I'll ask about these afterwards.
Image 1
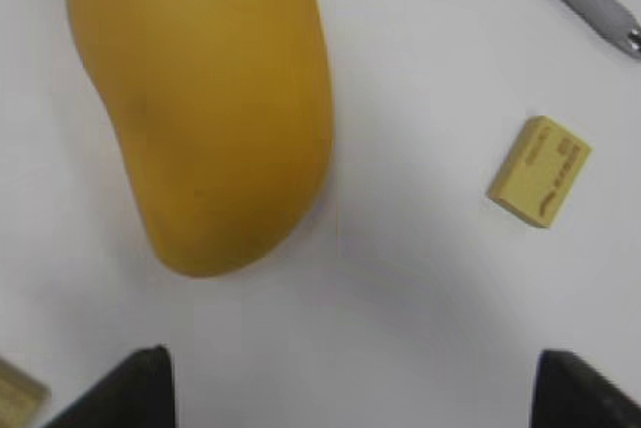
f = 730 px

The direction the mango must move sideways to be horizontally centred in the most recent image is right.
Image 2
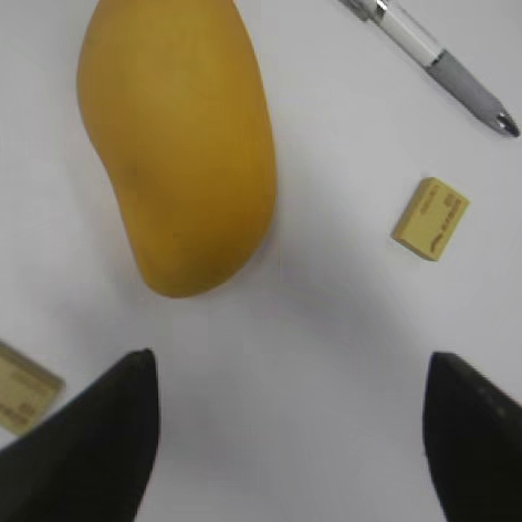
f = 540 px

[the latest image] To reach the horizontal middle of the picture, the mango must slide right.
